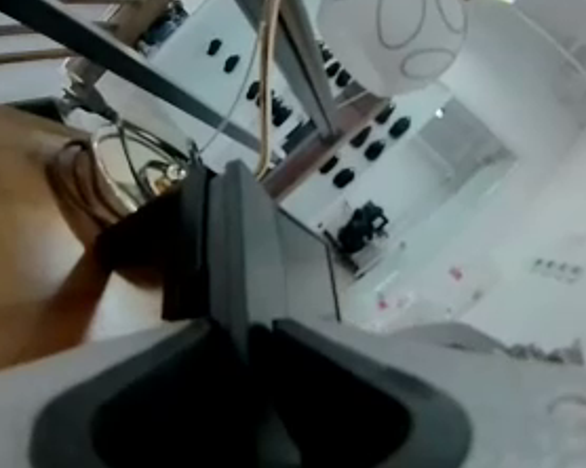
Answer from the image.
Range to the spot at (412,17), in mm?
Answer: 198 mm.
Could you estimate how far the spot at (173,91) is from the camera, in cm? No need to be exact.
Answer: It's 40 cm away.
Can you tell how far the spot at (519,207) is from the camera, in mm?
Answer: Maybe 2822 mm.
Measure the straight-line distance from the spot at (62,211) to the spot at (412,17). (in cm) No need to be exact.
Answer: Just about 28 cm.
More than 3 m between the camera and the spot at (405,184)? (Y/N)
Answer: Y
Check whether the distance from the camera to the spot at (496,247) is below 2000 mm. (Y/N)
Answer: N
